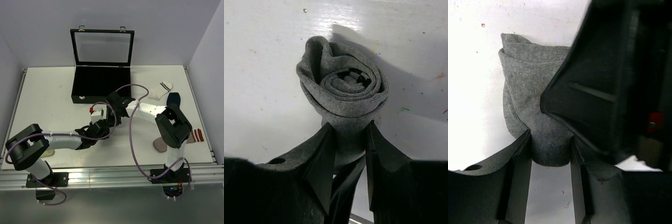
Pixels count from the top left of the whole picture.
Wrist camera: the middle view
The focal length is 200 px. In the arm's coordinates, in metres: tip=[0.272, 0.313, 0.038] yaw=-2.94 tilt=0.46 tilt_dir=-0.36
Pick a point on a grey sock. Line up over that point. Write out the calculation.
Grey sock: at (344, 87)
Spot straight below the gripper: (351, 124)
Gap right in the image ~ -0.004 m
Gap up in the image ~ 0.031 m
Image right, in the arm's axes = (cos(yaw), sin(yaw)) = (cos(-2.94), sin(-2.94)) = (-0.980, -0.200)
Image up, in the arm's axes = (-sin(yaw), cos(yaw)) = (0.200, -0.980)
Move = gap right * image right + gap up * image up = -0.004 * (-0.980, -0.200) + 0.031 * (0.200, -0.980) = (0.010, -0.030) m
New position = tip + move = (0.272, 0.313) + (0.010, -0.030) = (0.282, 0.283) m
Distance to move = sqrt(0.010**2 + (-0.030)**2) = 0.032 m
Lined up already (within 0.02 m)? 0.032 >= 0.02, so no
